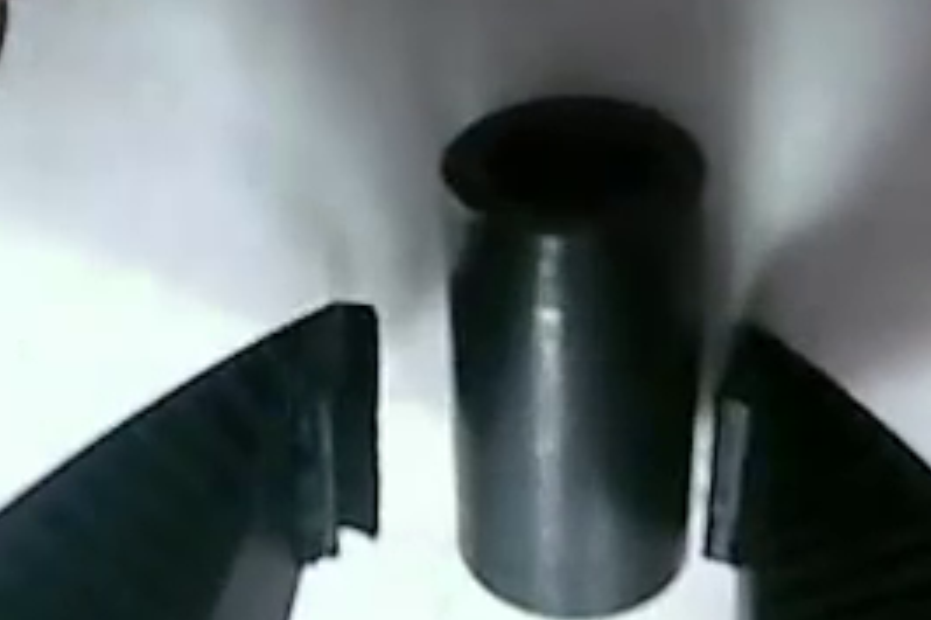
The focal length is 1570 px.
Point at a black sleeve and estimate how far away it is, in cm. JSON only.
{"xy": [579, 348], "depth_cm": 11.6}
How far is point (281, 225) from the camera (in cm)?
12.7
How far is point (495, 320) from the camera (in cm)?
11.7
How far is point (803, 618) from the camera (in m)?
0.095
